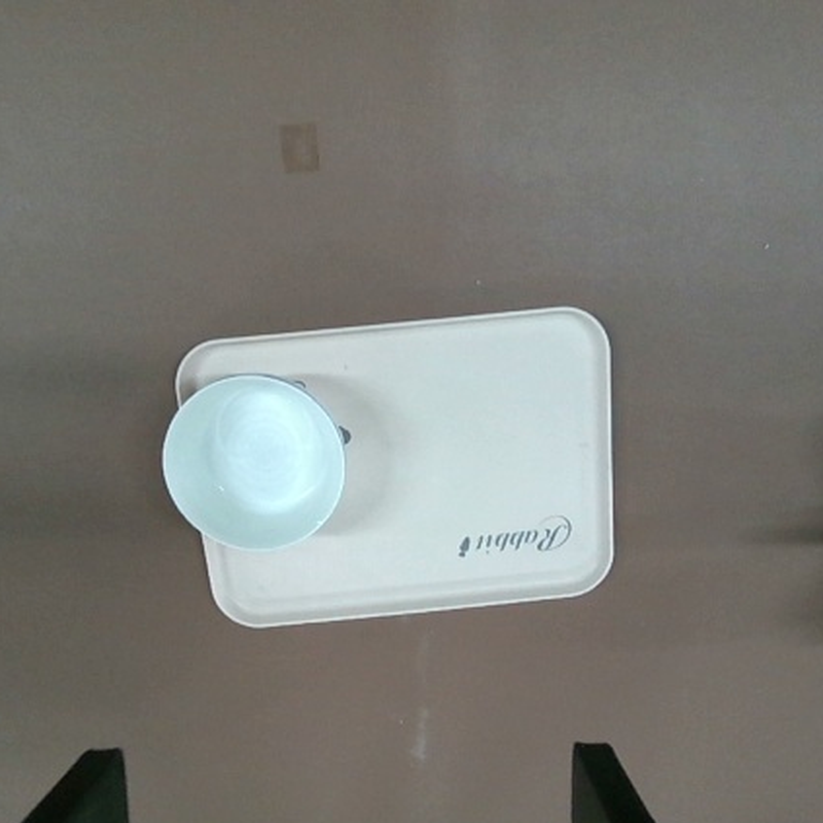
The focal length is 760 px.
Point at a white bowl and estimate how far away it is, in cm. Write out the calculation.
Location: (253, 446)
Opposite edges: (164, 463), (343, 463)
Size in the image = 343 - 164 = 179 px
True size ≈ 11.8 cm
Depth = focal length · true size / size in the image = 760 · 11.8 / 179 = 50.1 cm
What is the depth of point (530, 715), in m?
0.621
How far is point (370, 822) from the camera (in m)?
0.645
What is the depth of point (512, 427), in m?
0.552
